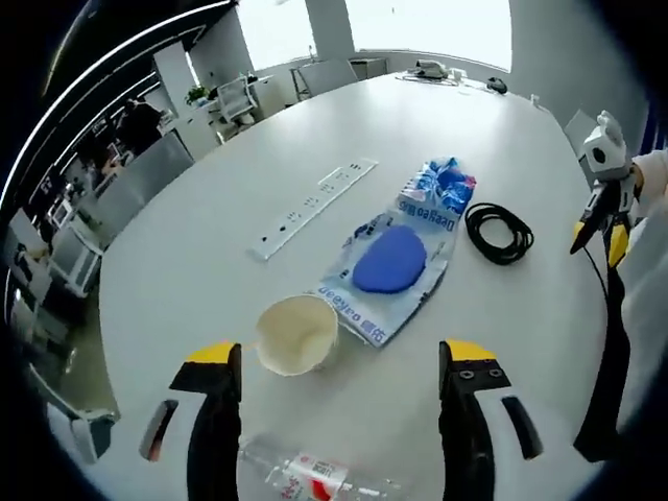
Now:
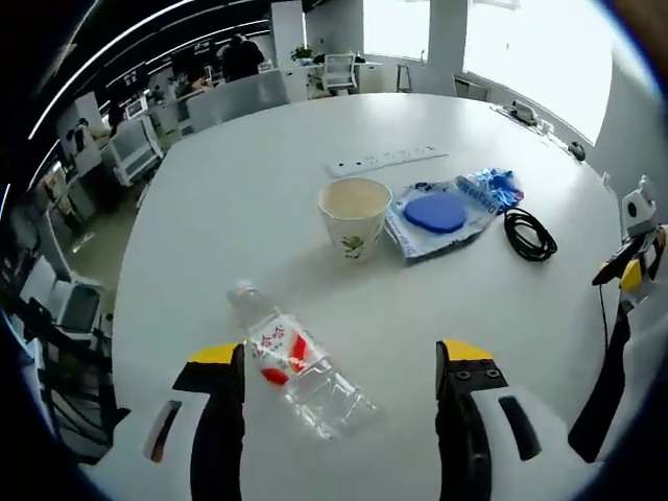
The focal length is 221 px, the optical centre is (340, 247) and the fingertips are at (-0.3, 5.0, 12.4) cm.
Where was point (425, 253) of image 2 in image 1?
[395, 329]
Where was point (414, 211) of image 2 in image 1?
[366, 277]
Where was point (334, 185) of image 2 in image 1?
[266, 315]
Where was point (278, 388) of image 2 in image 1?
out of view
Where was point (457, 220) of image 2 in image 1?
[417, 264]
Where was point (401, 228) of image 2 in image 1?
[358, 307]
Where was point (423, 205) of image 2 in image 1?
[372, 262]
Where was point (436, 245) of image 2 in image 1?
[405, 313]
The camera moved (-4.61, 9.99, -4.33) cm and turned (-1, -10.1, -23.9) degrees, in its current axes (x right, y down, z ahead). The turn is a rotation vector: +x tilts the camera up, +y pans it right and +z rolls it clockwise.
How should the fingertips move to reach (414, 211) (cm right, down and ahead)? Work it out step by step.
Match in image 1: (366, 277)
Lens distortion: small
Corrected for the turn = (366, 277) rotated by (1, 10.1, 23.9) degrees = (391, 290)
Parallax in y = 290 - 211 = 79 px
Pixels from centre = 290 - 247 = 43 px
Depth = (focal length * move down - pixels from centre * move ahead) / parallax = (221 * 9.99 - 43 * (-4.33)) / 79 = (2207.79 - (-186.19)) / 79 = 2393.98 / 79 = 30.3 cm
Right of the camera ~ 10.8 cm
Down from the camera ~ -5.3 cm
Offset = (right, down, depth) - fingertips = (10.8, -5.3, 30.3) - (-0.3, 5.0, 12.4) = (11.1, -10.3, 17.9) cm
Between the fingers? no
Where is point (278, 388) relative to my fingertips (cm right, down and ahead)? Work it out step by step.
Match in image 1: out of view, so can't triangulate
Depth ~ 13.4 cm
Right of the camera ~ -4.6 cm
Down from the camera ~ 10.4 cm
Offset = (right, down, depth) - fingertips = (-4.6, 10.4, 13.4) - (-0.3, 5.0, 12.4) = (-4.3, 5.4, 1.0) cm
Between the fingers? no
